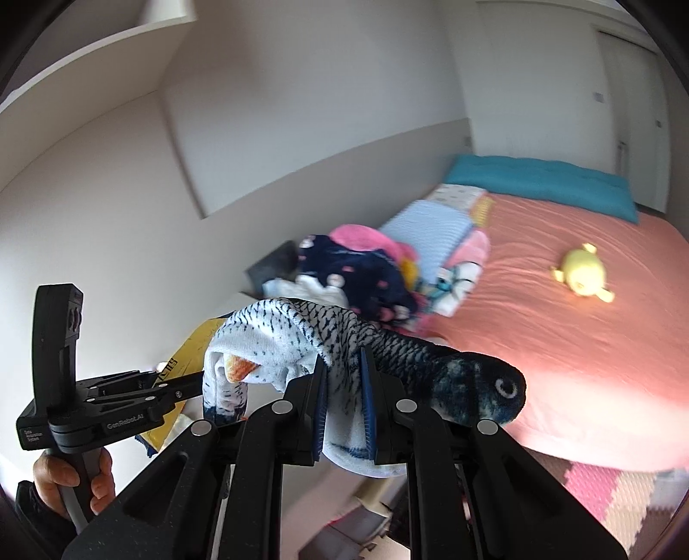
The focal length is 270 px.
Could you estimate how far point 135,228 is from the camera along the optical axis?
16.50 inches

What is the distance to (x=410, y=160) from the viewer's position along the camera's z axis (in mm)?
1191

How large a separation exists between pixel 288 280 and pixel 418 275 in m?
0.384

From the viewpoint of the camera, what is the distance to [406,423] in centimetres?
7.1

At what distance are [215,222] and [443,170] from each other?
1.487 m

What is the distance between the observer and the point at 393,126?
103.4 cm

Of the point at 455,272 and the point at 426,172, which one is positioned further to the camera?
the point at 426,172

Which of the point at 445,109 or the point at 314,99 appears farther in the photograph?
the point at 445,109

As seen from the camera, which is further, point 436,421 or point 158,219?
point 158,219

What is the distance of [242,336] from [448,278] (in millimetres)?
740

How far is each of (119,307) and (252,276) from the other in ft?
1.195

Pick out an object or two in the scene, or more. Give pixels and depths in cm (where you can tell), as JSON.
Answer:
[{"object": "plush fish", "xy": [366, 344]}, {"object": "yellow toy", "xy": [581, 273]}, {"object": "bed", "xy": [560, 336], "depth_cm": 56.8}, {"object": "teal pillow", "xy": [542, 183], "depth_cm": 115.3}]

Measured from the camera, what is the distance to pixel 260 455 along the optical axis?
5.5cm

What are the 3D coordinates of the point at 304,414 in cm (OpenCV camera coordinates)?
(-1.3, 3.9, 7.7)

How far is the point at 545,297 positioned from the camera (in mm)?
691

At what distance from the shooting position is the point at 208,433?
0.202ft

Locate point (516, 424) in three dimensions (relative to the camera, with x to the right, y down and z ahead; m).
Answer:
(0.541, 0.426, 0.635)

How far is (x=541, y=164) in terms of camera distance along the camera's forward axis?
3.922ft
